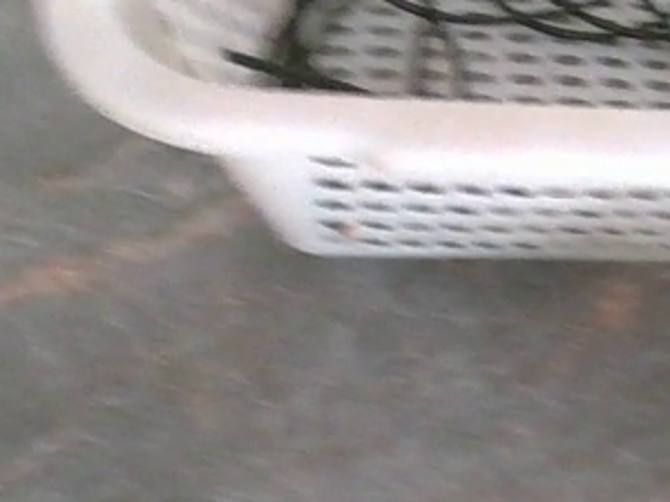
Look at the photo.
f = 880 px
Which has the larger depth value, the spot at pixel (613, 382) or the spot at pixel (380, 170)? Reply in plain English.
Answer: That's the spot at pixel (613, 382).
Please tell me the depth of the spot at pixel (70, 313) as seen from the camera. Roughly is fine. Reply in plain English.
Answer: It's 26 centimetres away.
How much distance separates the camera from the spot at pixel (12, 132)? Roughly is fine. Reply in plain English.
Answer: It's roughly 29 centimetres from the lens.
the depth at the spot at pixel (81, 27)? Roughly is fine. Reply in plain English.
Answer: 17 centimetres.
